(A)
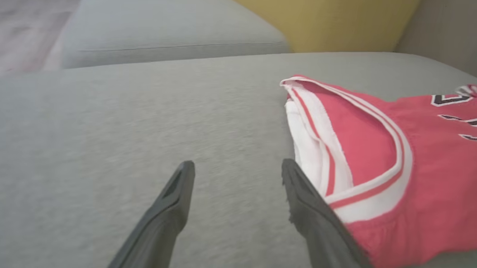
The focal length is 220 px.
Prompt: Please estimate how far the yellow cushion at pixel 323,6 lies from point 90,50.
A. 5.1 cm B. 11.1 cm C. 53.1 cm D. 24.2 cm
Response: C

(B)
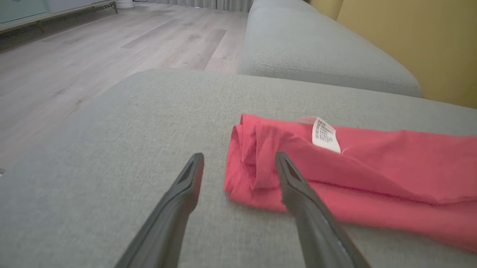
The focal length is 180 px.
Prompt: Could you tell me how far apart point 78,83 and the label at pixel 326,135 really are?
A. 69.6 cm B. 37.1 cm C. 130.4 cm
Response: C

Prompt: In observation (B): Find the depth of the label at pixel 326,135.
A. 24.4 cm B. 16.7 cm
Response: B

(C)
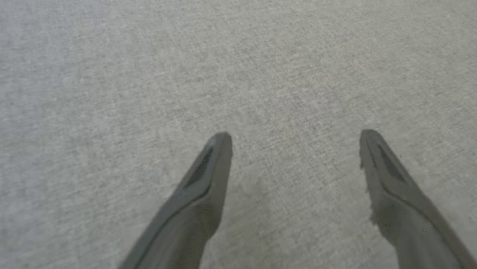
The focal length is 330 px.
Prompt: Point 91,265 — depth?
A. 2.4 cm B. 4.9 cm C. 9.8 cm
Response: C

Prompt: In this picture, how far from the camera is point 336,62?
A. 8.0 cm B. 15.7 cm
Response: B

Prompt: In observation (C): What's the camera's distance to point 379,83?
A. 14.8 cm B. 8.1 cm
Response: A

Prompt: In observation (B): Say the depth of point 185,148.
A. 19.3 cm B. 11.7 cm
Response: A

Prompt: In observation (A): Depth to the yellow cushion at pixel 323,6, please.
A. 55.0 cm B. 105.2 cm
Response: A

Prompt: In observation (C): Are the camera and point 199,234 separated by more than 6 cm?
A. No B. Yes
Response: B

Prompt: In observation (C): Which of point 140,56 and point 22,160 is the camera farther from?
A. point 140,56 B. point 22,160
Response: A

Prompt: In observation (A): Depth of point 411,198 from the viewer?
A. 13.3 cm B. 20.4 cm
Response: A

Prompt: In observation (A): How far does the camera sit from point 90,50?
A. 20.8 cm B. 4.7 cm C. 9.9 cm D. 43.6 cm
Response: D

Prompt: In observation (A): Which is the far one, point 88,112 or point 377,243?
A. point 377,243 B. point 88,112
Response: B

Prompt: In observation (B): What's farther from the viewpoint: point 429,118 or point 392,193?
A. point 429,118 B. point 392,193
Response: A

